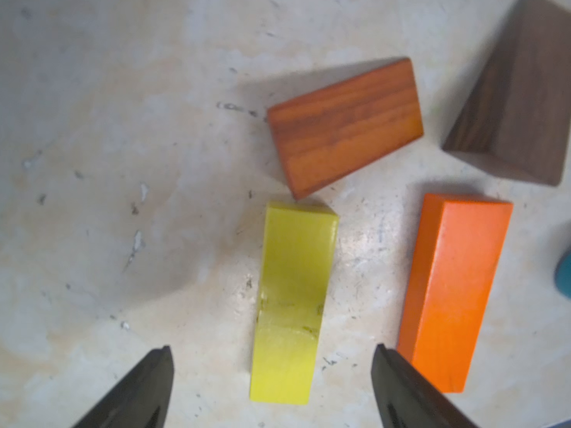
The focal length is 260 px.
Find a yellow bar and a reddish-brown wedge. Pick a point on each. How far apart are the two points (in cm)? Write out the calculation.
Yellow bar: pixel (293, 301), depth ~ 10.1 cm
Reddish-brown wedge: pixel (344, 126), depth ~ 8.7 cm
Gap across the image ~ 6.2 cm
Depth gap = 10.1 - 8.7 = 1.4 cm
Straight-line distance = sqrt(gap across the image**2 + depth gap**2) = sqrt(6.2**2 + 1.4**2) = 6.4 cm
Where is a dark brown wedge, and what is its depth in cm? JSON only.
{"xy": [527, 92], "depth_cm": 9.0}
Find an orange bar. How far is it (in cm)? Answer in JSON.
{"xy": [454, 289], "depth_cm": 10.7}
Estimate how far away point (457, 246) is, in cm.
10.3
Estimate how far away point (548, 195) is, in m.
0.112
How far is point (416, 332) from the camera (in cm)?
11.3
